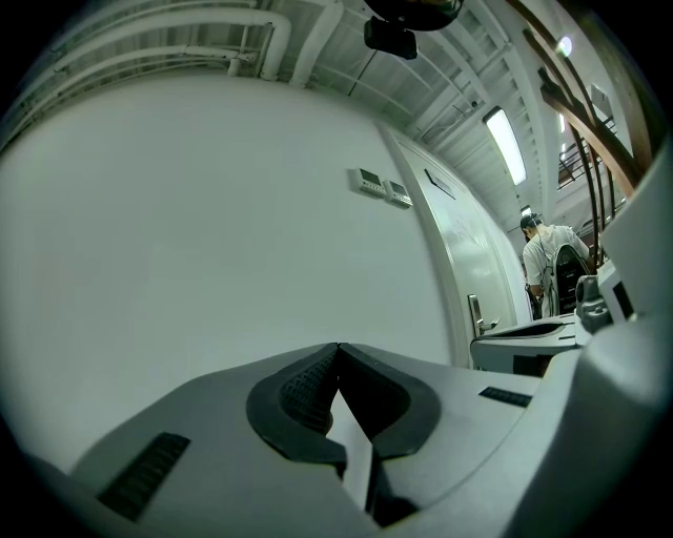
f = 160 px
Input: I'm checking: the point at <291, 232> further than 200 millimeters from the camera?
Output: yes
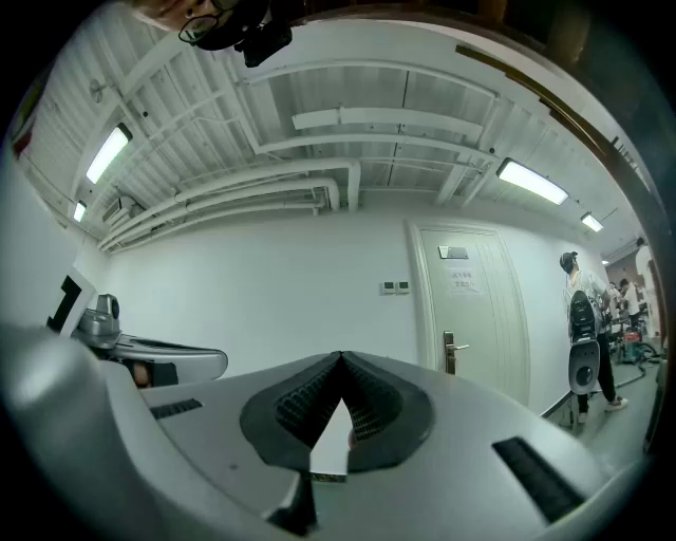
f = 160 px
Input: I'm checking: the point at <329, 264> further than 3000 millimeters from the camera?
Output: no
